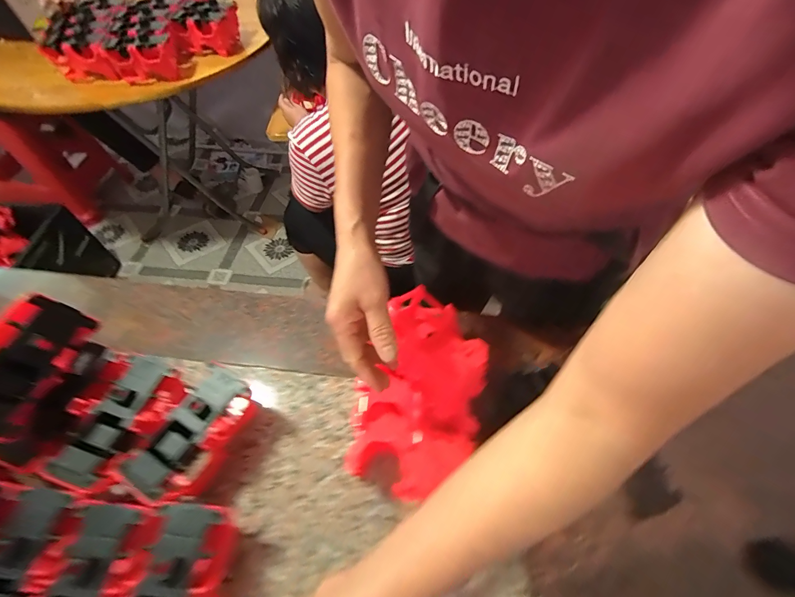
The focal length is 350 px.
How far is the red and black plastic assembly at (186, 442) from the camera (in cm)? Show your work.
Edge pixels: (244, 381), (140, 501)
Actual span ≈ 20.5 cm
Apparent span = √((244 − 140)² + (501 − 381)²) = 159 px
Distance from the camera = focal length × actual span ÷ apparent span = 350 × 20.5 ÷ 159 = 45.1 cm
